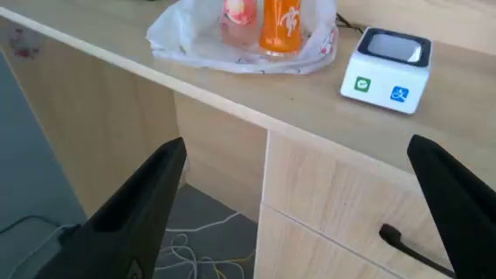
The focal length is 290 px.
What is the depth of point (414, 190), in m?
0.297
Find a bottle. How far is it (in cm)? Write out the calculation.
Pixel: (280, 38)
Endpoints: (263, 28), (299, 28)
Size in pixels = 299 - 263 = 36 px
Actual size ~ 5.7 cm
Depth = focal length * actual size / size in pixels = 290 * 5.7 / 36 = 45.9 cm
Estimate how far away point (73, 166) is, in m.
0.988
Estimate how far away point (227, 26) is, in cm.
46.8
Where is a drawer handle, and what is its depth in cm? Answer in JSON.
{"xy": [389, 233], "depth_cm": 30.4}
